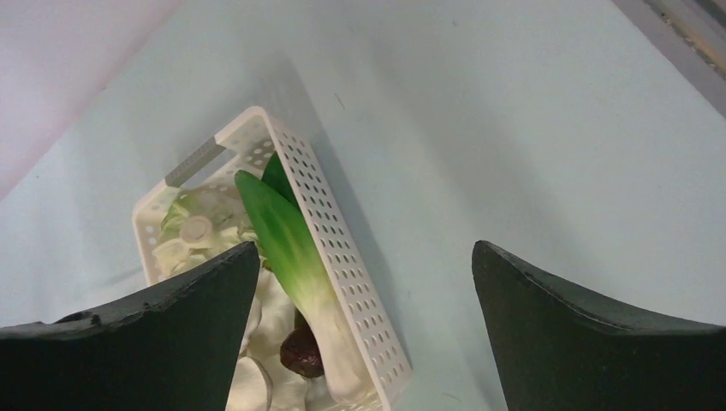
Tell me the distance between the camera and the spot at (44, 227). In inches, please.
Roughly 25.4 inches.
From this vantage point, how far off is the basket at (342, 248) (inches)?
Roughly 13.2 inches.
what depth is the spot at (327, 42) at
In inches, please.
Roughly 16.5 inches.
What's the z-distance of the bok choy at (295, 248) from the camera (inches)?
Roughly 12.6 inches.
